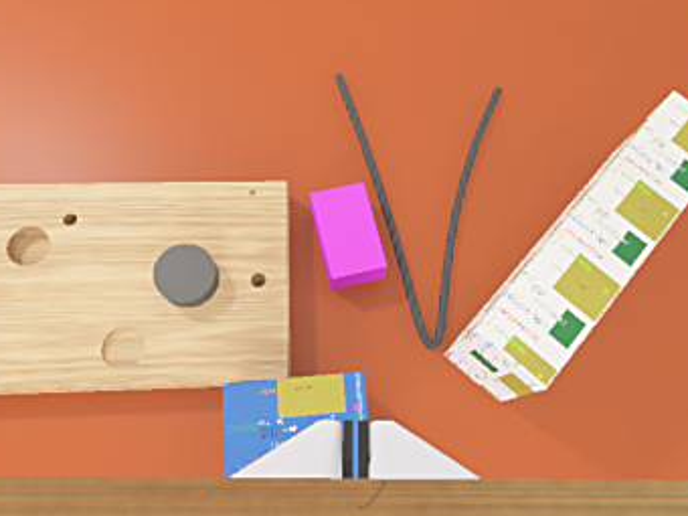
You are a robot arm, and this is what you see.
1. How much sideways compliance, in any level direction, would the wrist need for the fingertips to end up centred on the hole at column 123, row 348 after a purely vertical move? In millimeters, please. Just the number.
139
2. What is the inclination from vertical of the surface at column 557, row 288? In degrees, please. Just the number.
90
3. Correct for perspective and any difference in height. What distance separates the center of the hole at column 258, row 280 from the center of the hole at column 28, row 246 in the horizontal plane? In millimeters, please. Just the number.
145
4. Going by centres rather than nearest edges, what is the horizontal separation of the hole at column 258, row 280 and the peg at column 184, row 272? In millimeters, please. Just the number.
43
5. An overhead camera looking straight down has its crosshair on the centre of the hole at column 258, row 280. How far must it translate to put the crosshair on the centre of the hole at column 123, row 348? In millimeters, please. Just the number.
90
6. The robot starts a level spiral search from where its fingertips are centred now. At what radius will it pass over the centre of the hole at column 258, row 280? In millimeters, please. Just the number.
112
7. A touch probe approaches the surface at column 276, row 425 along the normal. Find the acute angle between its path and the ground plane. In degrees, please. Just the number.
90
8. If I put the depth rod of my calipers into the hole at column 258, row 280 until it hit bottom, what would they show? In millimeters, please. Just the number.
16
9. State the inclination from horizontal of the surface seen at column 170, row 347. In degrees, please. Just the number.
0
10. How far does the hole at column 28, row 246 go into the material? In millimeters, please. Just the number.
10
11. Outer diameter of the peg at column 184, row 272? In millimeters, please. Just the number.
37
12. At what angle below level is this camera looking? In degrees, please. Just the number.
71
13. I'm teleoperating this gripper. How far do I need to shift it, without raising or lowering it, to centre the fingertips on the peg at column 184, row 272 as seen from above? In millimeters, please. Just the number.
136
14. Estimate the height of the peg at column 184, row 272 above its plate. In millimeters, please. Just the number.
14
